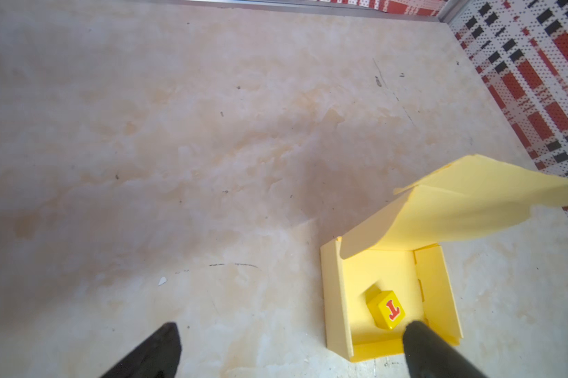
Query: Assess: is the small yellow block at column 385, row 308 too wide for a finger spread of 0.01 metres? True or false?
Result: true
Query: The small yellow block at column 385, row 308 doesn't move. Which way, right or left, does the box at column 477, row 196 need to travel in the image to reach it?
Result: left
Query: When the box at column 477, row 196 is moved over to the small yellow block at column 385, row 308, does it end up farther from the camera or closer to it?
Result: farther
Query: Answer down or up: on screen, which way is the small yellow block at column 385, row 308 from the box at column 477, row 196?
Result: down
